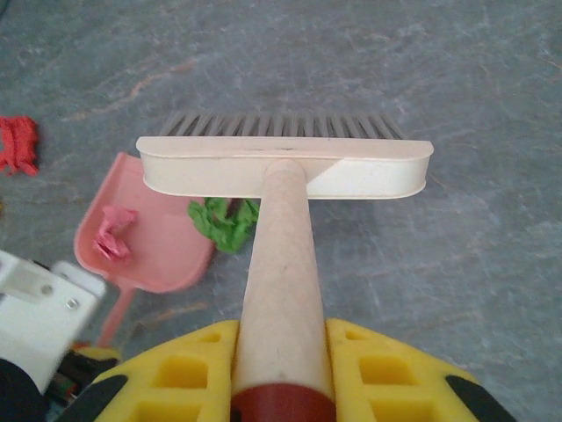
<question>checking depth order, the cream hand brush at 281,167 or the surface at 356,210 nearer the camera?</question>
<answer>cream hand brush at 281,167</answer>
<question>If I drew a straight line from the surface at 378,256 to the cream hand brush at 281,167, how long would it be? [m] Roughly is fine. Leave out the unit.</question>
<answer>0.18</answer>
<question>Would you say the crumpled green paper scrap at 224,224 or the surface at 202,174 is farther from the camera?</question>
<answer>crumpled green paper scrap at 224,224</answer>
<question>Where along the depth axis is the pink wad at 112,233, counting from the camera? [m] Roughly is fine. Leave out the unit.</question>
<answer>0.35</answer>
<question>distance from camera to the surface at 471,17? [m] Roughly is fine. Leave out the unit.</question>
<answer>0.35</answer>
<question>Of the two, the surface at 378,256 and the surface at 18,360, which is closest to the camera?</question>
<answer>surface at 18,360</answer>
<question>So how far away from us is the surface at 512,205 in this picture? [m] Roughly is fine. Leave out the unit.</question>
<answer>0.30</answer>
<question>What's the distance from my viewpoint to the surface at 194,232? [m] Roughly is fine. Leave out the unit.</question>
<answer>0.34</answer>
